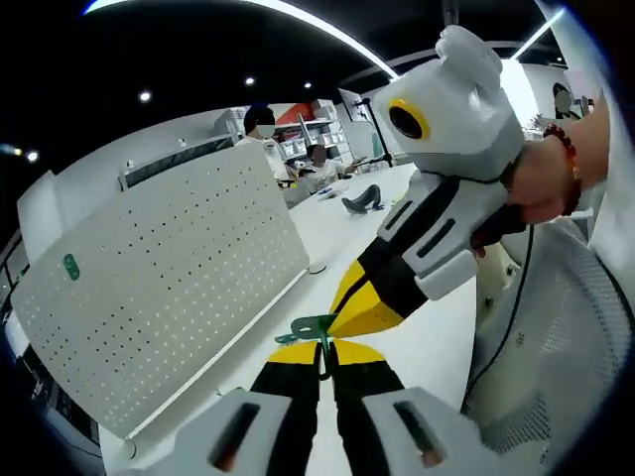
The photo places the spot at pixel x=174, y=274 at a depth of 307 mm.
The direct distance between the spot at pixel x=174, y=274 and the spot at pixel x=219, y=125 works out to 3009 mm.
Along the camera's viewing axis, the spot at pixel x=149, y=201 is 271 mm out.
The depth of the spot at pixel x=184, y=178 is 324 mm.
